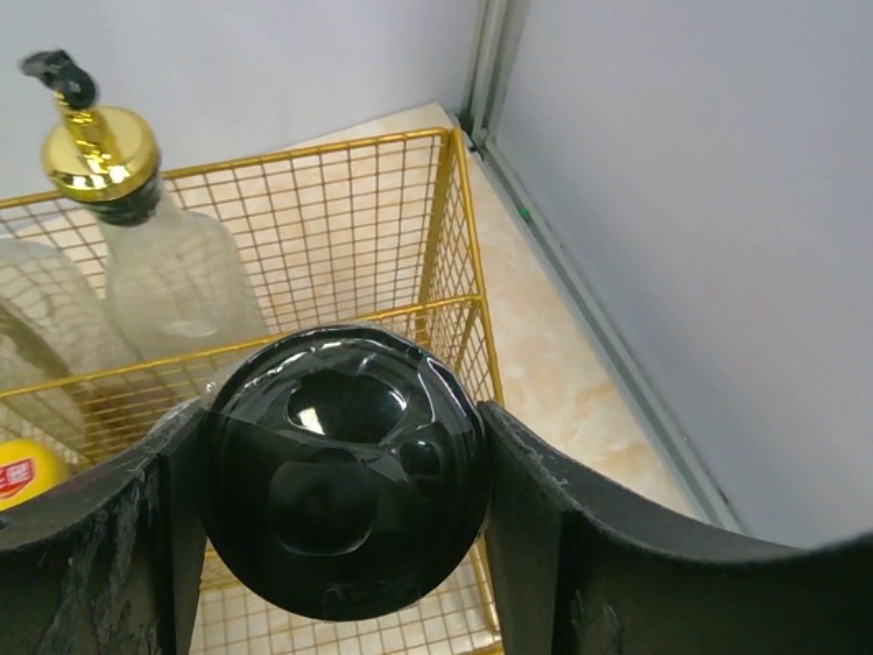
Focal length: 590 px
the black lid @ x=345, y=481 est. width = 2.3 inches
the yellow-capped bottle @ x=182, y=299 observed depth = 9.6 inches
